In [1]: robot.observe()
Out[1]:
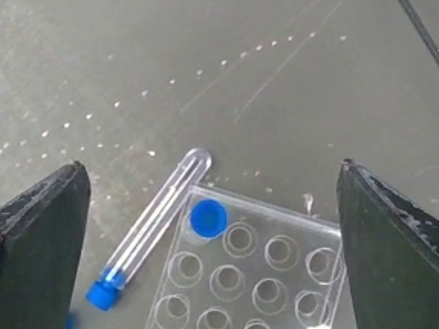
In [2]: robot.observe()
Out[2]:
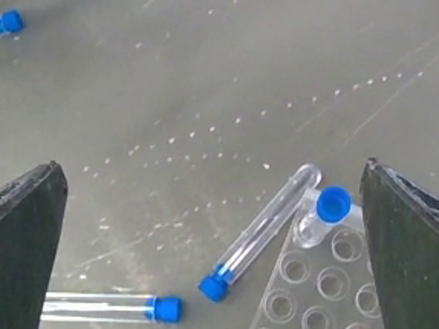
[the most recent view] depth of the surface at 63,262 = 33 cm
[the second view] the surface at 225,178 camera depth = 33 cm
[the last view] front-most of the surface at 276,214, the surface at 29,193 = the surface at 29,193
